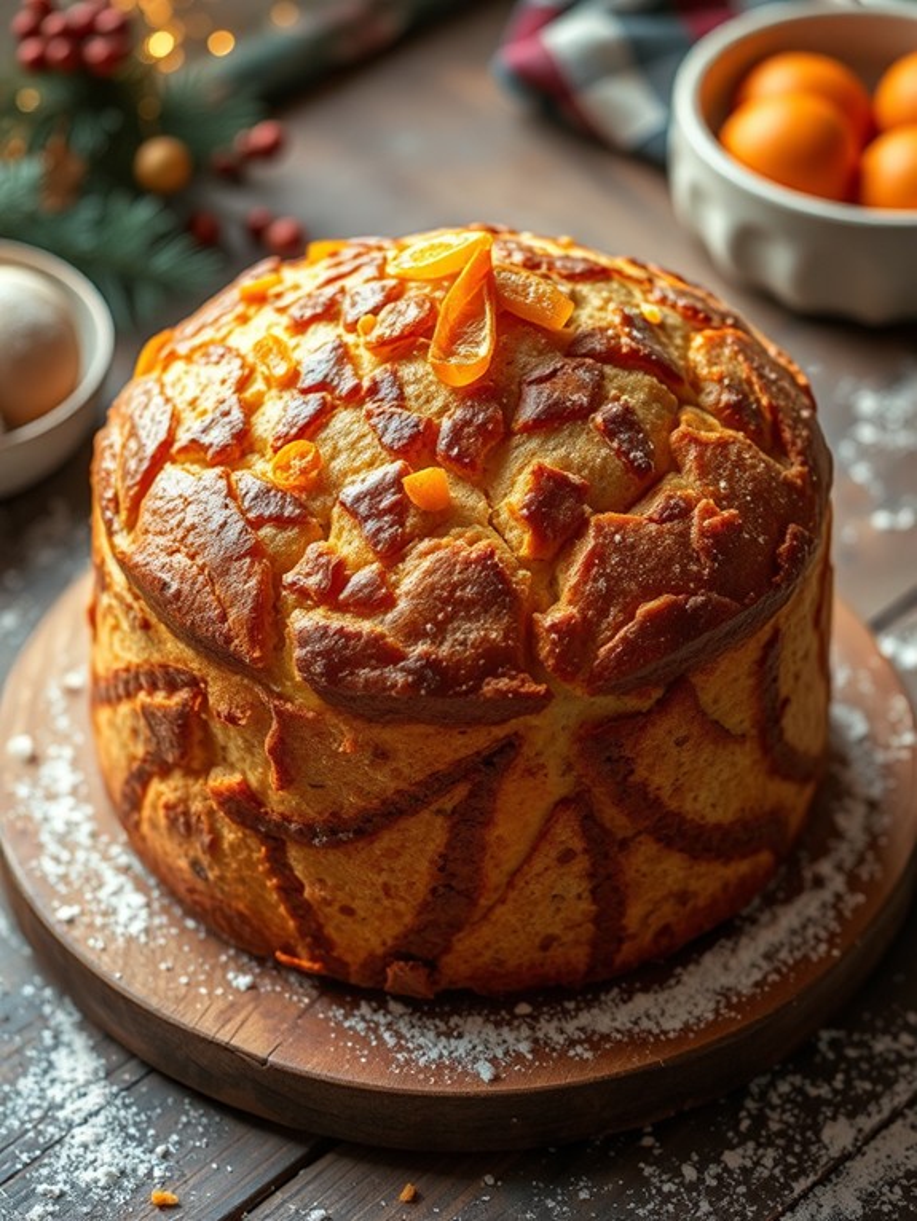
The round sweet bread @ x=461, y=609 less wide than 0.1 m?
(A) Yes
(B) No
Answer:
(B)
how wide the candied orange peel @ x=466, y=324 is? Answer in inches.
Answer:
0.6 in
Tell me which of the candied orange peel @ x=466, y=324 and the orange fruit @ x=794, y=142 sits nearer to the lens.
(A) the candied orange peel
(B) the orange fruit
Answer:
(A)
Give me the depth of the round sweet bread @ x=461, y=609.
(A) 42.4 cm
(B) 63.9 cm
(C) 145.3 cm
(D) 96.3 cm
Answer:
(B)
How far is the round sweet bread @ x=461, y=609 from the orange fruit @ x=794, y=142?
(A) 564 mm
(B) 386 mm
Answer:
(B)
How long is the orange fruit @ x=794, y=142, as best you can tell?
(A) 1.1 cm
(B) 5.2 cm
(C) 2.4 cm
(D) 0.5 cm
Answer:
(B)
